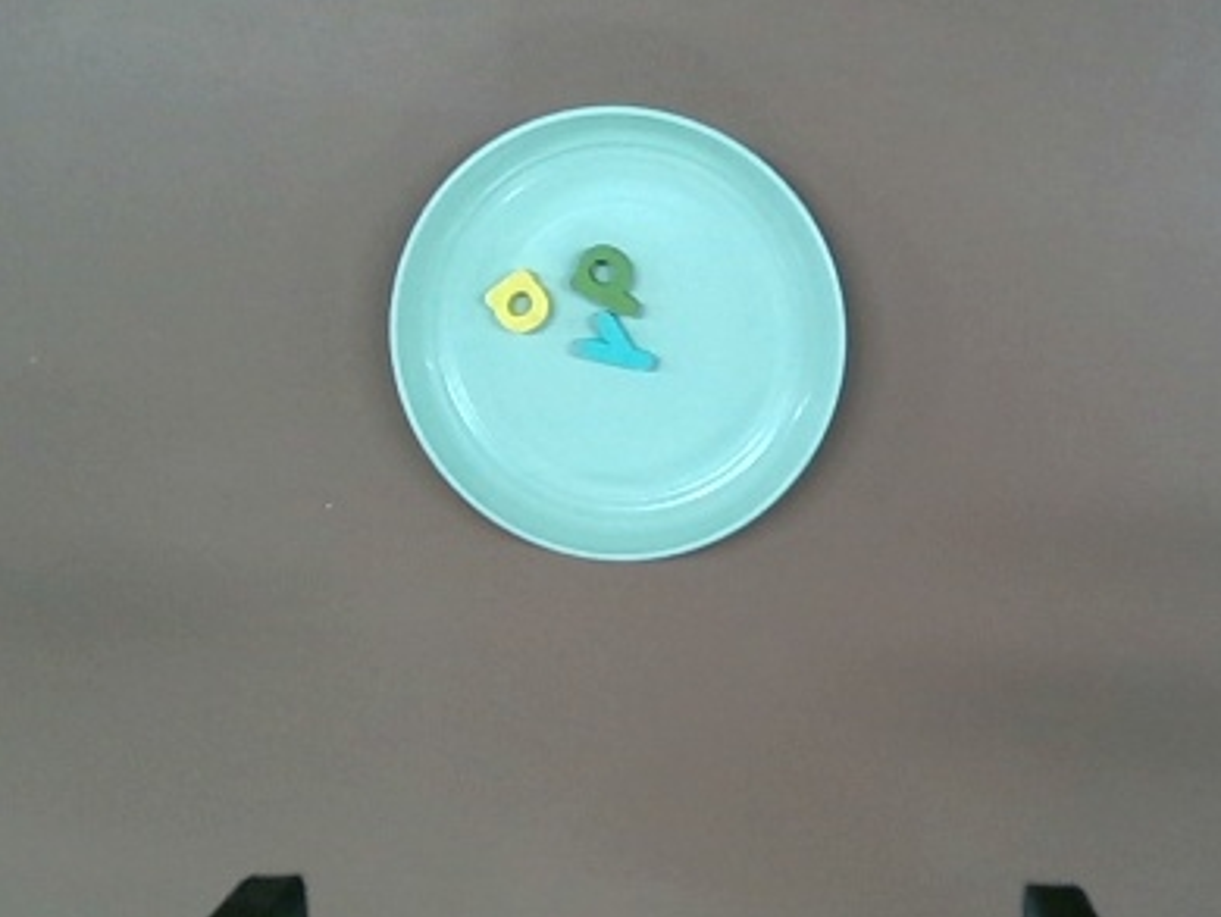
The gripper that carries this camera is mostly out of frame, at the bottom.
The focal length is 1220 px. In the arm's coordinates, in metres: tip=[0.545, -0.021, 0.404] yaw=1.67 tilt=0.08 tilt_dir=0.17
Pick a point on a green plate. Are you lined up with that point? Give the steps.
Green plate: at (687, 474)
Going straight down, the gripper lands at: (717, 427)
Error right in the image ≈ -0.014 m
Error up in the image ≈ -0.022 m
Image right, in the arm's axes = (cos(yaw), sin(yaw)) = (cos(1.67), sin(1.67)) = (-0.099, 0.995)
Image up, in the arm's axes = (-sin(yaw), cos(yaw)) = (-0.995, -0.099)
Move = error right × image right + error up × image up = -0.014 × (-0.099, 0.995) + (-0.022) × (-0.995, -0.099) = (0.023, -0.012) m
New position = tip + move = (0.545, -0.021) + (0.023, -0.012) = (0.568, -0.033) m
Distance to move = √(0.023² + (-0.012)²) = 0.026 m
Lined up (within 0.02 m)? 0.026 ≥ 0.02, so no
